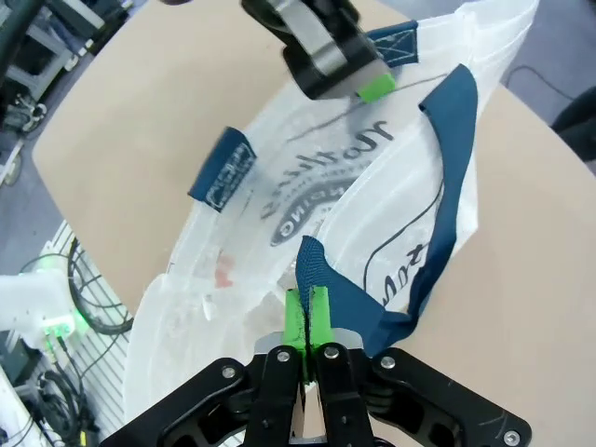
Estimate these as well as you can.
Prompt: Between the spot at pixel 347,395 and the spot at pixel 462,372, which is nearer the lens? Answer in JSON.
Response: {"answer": "spot at pixel 347,395"}

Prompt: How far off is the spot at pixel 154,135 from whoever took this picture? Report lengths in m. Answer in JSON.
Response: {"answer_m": 0.468}

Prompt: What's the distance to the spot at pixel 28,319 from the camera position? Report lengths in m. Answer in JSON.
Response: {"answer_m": 0.498}

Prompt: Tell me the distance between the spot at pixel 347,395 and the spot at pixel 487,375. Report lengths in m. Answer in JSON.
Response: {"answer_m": 0.376}

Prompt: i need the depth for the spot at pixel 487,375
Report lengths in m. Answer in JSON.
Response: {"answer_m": 0.351}

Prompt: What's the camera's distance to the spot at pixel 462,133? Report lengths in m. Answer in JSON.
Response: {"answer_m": 0.169}

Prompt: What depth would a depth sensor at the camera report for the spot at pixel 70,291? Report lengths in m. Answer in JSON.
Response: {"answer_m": 0.604}

